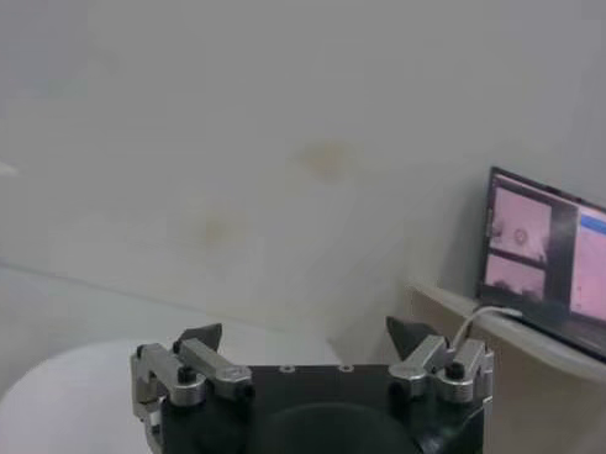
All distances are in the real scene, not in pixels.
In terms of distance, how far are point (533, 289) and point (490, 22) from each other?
51.4 cm

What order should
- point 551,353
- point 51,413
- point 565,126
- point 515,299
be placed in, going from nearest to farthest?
1. point 51,413
2. point 551,353
3. point 515,299
4. point 565,126

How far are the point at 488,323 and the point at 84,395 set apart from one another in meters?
0.513

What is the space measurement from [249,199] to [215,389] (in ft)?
1.915

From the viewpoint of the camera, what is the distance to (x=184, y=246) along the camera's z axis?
0.695m

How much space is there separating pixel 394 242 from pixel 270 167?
0.279 meters

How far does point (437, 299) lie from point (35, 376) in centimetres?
60.2

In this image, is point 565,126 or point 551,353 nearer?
point 551,353

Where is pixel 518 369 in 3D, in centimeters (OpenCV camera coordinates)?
(30.0, 19.8, 56.9)

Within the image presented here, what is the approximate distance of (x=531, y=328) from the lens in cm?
59.8

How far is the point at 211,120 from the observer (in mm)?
687

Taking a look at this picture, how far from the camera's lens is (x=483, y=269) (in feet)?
2.438

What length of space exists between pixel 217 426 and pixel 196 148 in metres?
0.611

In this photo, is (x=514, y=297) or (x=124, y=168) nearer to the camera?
(x=124, y=168)

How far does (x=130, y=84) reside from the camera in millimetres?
652

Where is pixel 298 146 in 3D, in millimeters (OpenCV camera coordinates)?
(-10, -143, 727)

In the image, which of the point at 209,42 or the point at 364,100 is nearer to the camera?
the point at 209,42

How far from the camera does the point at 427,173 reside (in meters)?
0.795

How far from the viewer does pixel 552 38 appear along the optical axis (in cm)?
83.3

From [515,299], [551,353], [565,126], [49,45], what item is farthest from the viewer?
[565,126]

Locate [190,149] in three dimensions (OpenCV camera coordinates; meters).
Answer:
(-0.190, -0.130, 0.683)

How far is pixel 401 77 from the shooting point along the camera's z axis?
76.2cm

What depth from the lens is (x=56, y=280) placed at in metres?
0.631
